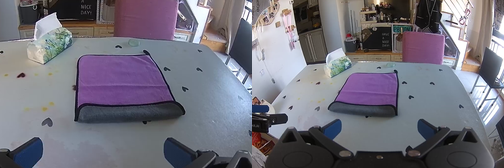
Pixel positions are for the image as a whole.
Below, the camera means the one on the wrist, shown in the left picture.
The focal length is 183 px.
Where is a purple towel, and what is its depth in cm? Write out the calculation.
Pixel: (121, 80)
Edges: (73, 87), (169, 86)
Apparent size = sqrt((169 - 73)^2 + (87 - 86)^2) = 96 px
Real size ≈ 30.7 cm
Distance = focal length * real size / apparent size = 183 * 30.7 / 96 = 58.5 cm
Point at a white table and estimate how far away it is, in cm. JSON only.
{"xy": [5, 93], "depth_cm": 50.8}
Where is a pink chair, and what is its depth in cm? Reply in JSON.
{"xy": [145, 15], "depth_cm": 190.1}
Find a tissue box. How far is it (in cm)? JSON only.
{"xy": [48, 45], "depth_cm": 61.2}
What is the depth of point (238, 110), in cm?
52.0
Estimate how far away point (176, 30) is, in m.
2.330
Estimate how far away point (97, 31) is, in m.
2.253
